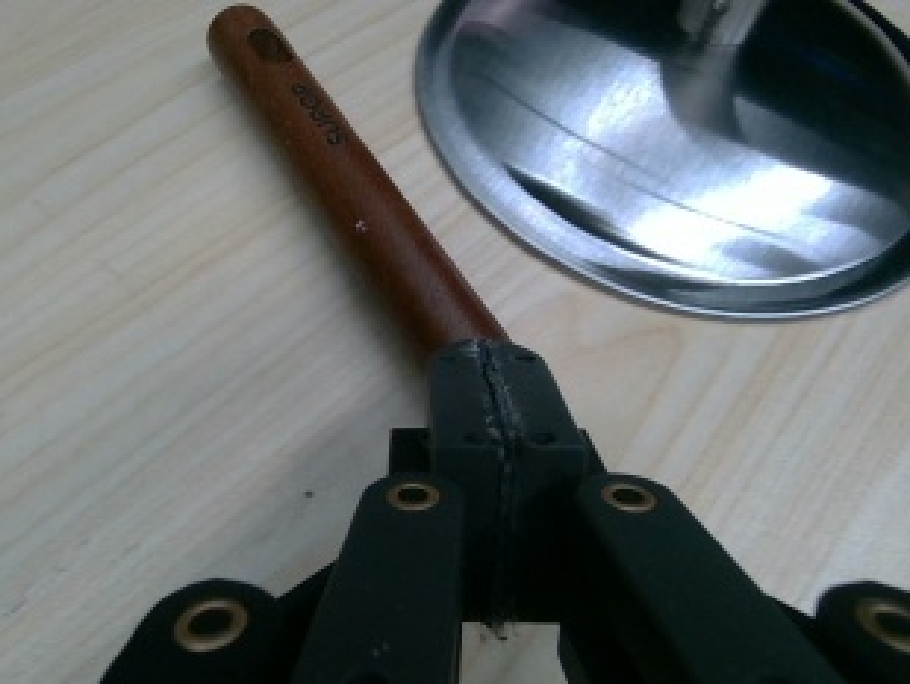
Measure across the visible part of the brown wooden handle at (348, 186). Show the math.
Real size ≈ 1.4 cm
Opposite edges: (323, 205), (377, 165)
Apparent size = √((377 - 323)² + (205 - 165)²) = 67 px
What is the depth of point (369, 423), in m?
0.126
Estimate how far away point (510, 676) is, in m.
0.104
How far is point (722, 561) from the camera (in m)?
0.061
